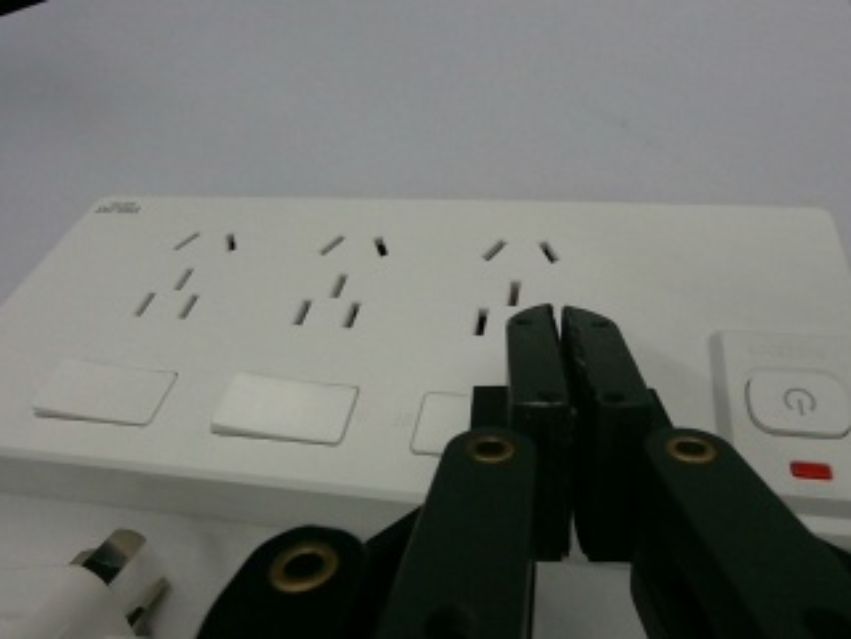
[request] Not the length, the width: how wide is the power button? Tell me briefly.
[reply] roughly 1.7 cm
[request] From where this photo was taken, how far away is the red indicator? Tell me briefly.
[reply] Looks like 9.9 cm.
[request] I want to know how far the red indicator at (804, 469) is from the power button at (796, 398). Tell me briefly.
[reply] Close to 1.5 cm.
